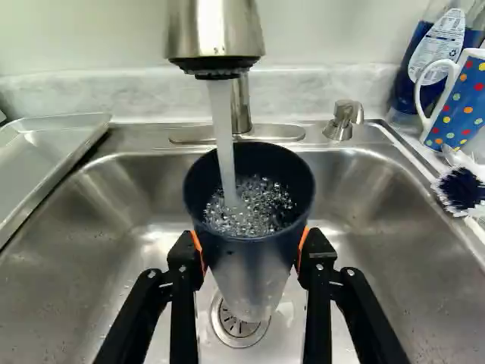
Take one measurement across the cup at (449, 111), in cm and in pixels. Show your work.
Physical size ≈ 13.0 cm
Opposite edges: (449, 60), (449, 145)
Size in pixels = 145 − 60 = 85 px
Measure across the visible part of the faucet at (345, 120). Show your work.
Physical size ≈ 7.2 cm
Opposite edges: (337, 140), (354, 101)
Size in pixels = √((354 − 337)² + (140 − 101)²) = 43 px
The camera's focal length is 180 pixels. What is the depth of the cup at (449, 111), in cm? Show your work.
Distance = focal length × physical size ÷ size in pixels = 180 × 13.0 ÷ 85 = 27.5 cm
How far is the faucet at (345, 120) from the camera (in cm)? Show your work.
Distance = focal length × physical size ÷ size in pixels = 180 × 7.2 ÷ 43 = 30.1 cm
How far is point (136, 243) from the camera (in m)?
0.399
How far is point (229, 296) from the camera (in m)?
0.140
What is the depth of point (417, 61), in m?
0.301
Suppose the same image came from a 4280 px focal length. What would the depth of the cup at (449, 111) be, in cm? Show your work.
Distance = focal length × physical size ÷ size in pixels = 4280 × 13.0 ÷ 85 = 654.6 cm
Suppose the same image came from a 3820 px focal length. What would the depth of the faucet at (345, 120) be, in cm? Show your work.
Distance = focal length × physical size ÷ size in pixels = 3820 × 7.2 ÷ 43 = 639.6 cm
